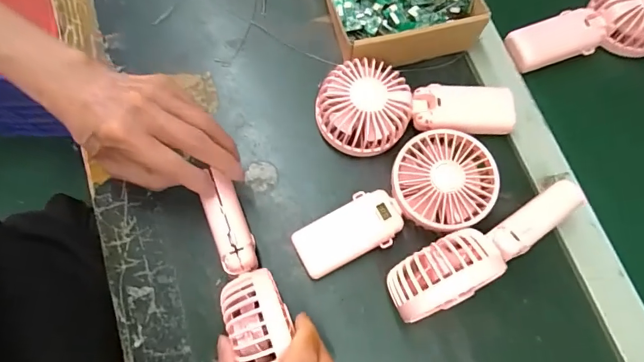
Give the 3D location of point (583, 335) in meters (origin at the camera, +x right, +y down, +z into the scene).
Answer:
(0.224, 0.133, 0.366)

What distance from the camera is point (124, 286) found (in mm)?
369

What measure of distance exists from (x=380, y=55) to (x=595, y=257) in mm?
270

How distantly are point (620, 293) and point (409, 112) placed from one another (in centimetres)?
24.6

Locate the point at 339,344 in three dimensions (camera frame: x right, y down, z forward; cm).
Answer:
(1.6, 14.7, 37.5)

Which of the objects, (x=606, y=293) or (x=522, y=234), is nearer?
(x=522, y=234)

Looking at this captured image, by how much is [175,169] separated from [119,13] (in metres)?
0.248

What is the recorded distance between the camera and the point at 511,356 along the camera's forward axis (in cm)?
36.8

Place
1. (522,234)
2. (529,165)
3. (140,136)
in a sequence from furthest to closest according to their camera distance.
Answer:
1. (529,165)
2. (522,234)
3. (140,136)

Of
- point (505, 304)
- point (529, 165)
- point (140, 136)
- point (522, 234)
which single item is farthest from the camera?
point (529, 165)

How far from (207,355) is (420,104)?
0.299 meters

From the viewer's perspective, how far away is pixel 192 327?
1.194 ft

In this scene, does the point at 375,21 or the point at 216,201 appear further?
the point at 375,21

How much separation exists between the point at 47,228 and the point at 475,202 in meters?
0.428

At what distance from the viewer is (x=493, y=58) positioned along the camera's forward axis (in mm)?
437

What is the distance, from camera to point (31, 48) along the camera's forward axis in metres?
0.324

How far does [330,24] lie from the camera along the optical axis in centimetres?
45.2

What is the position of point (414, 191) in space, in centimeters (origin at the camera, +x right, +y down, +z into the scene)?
(7.9, 0.9, 36.5)

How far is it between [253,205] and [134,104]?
0.146 m

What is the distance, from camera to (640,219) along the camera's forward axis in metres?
0.672

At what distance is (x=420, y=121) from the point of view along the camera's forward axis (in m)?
0.401

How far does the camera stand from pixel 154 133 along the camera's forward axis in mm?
308

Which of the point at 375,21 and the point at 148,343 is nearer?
the point at 148,343
